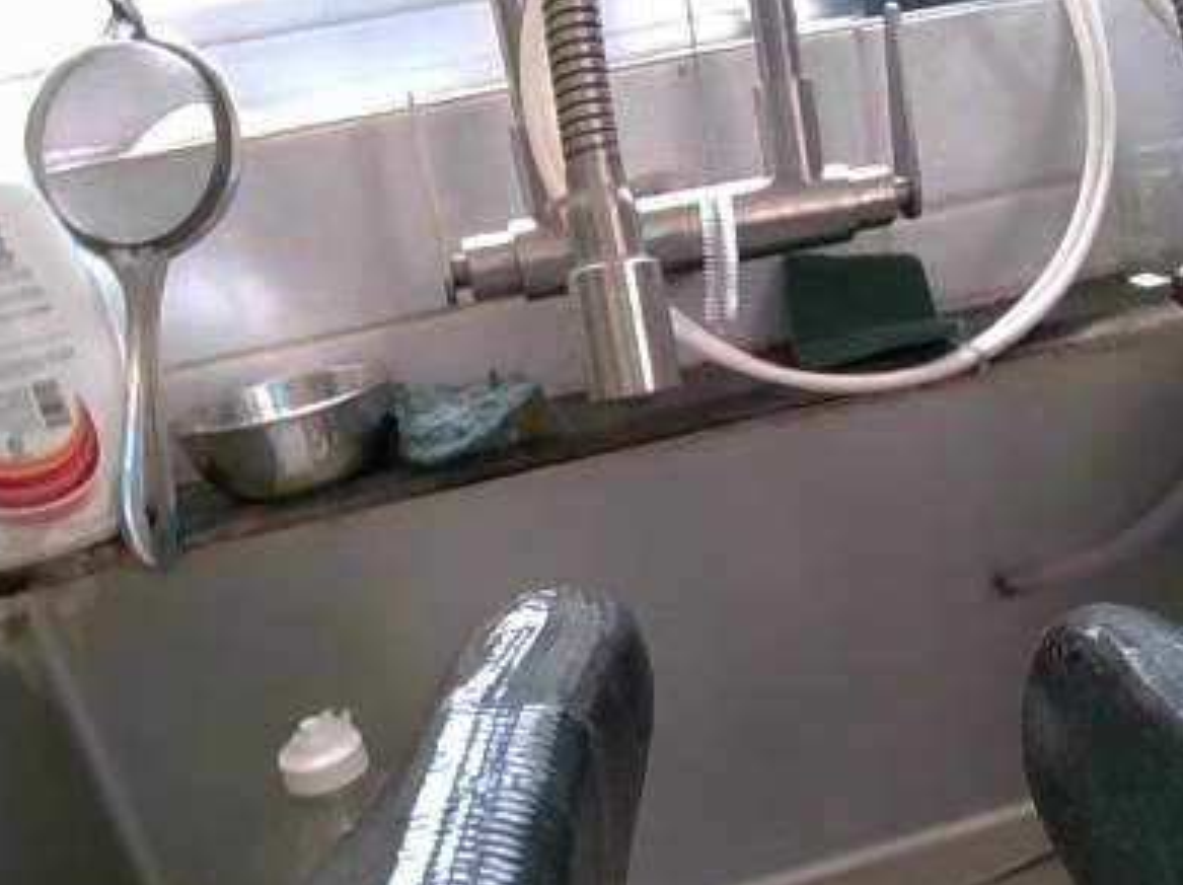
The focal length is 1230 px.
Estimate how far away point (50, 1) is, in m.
0.52
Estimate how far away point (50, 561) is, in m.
0.45
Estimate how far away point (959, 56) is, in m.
0.52
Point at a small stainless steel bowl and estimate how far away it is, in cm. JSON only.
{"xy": [281, 439], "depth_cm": 45.7}
